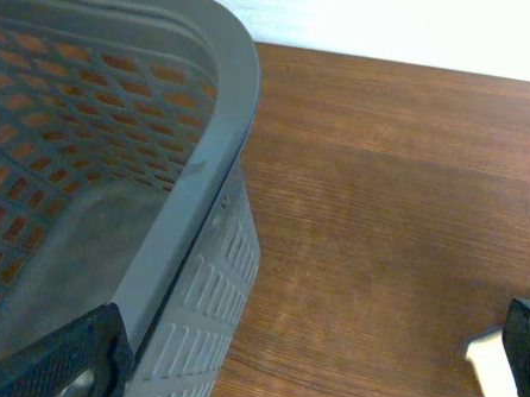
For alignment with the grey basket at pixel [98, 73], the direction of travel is left.
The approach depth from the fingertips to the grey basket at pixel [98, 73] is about 20.1 centimeters.
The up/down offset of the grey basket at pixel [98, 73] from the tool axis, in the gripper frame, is 2.6 centimeters up.
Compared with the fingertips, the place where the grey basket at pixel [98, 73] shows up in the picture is higher.
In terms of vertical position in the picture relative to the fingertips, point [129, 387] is further down.
